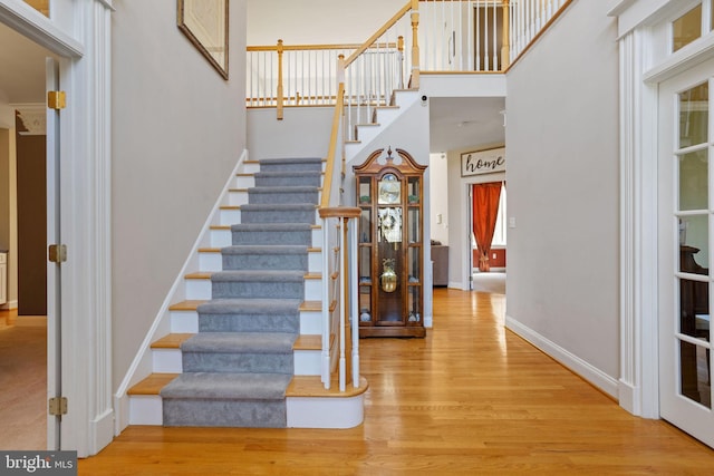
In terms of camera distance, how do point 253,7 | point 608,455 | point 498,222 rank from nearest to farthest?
point 608,455
point 253,7
point 498,222

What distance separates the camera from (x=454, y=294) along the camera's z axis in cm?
648

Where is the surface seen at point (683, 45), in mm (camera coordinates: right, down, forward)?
(1713, -1013, 1998)

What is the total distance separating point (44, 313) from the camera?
459 centimetres

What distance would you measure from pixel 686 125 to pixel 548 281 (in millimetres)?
1608

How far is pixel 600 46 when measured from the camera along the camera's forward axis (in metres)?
2.54

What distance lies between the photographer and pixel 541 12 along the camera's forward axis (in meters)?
3.57

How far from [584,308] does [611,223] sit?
68 centimetres

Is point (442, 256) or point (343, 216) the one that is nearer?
point (343, 216)

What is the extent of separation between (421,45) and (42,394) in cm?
764

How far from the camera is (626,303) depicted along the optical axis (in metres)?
2.27

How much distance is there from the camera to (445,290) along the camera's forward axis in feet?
23.0

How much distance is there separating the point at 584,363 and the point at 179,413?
2707mm

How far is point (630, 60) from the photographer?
223cm

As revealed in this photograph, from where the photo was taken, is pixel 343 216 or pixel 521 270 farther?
pixel 521 270

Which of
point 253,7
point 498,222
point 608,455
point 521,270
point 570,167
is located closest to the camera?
point 608,455

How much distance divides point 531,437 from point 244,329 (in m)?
1.81

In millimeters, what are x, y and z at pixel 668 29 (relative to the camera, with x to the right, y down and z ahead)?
(1698, -1136, 2072)

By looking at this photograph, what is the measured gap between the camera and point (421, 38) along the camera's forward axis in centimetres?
746

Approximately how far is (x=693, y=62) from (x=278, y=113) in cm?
460

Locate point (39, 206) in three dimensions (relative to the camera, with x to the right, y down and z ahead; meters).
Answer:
(-3.86, -0.38, 4.63)

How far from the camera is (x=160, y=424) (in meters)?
2.10

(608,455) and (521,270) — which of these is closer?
(608,455)
